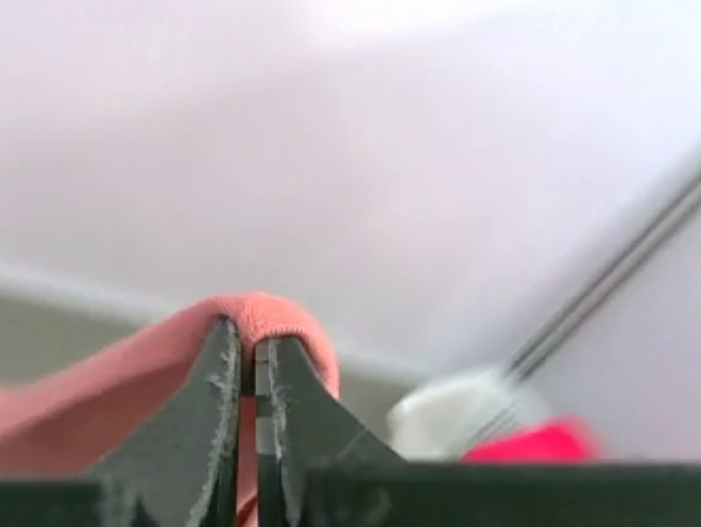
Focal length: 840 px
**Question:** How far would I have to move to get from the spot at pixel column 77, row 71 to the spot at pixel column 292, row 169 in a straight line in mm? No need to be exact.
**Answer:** 262 millimeters

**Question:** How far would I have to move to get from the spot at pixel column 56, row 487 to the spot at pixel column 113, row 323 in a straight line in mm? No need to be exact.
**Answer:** 960 millimeters

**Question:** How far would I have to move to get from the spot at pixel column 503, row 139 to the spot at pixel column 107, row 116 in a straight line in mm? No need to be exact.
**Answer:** 453 millimeters

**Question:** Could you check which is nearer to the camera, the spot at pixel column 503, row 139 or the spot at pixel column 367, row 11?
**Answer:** the spot at pixel column 367, row 11

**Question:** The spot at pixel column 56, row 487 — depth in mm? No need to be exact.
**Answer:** 33 millimeters

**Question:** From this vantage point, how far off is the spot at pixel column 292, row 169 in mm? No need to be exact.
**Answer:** 927 millimeters

